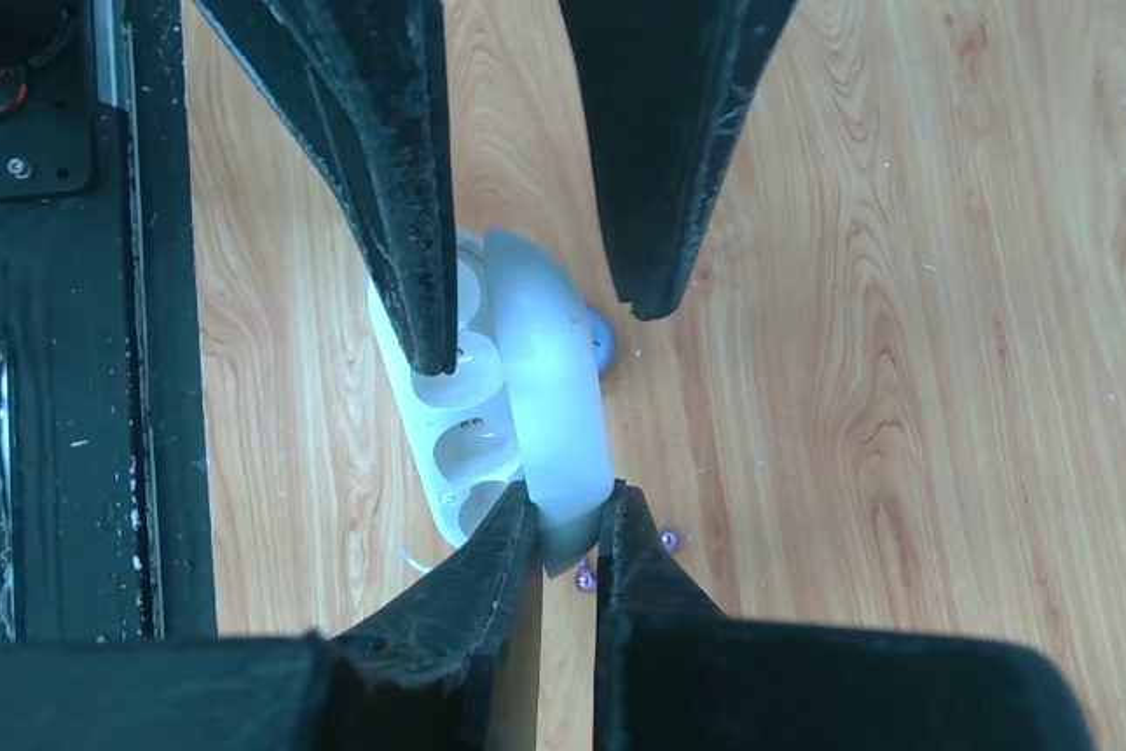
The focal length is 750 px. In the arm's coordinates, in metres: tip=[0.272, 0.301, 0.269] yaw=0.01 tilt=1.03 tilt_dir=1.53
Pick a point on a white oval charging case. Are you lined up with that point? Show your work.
White oval charging case: pixel (473, 406)
Where the gripper would land, going straight down: (546, 521)
Gap right in the picture ≈ -0.017 m
Gap up in the picture ≈ 0.017 m
Picture right, in the arm's axes = (cos(yaw), sin(yaw)) = (cos(0.01), sin(0.01)) = (1.000, 0.010)
Picture up, in the arm's axes = (-sin(yaw), cos(yaw)) = (-0.010, 1.000)
Move = gap right × picture right + gap up × picture up = -0.017 × (1.000, 0.010) + 0.017 × (-0.010, 1.000) = (-0.017, 0.017) m
Goal = tip + move = (0.272, 0.301) + (-0.017, 0.017) = (0.255, 0.318) m
Length of the move = √((-0.017)² + 0.017²) = 0.024 m
Lined up (within 0.02 m)? 0.024 ≥ 0.02, so no
